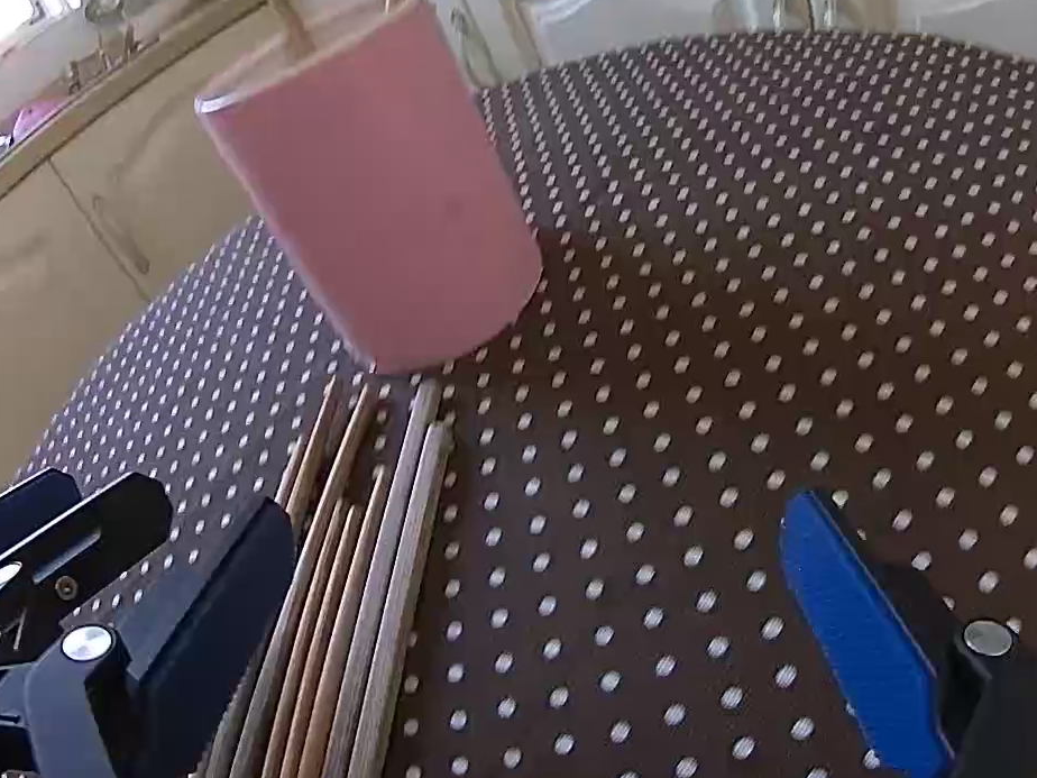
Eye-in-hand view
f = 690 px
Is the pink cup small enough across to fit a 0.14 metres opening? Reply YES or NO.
YES.
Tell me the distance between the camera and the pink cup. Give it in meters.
0.189 metres.
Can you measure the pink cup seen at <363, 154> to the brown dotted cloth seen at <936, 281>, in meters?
approx 0.173 metres
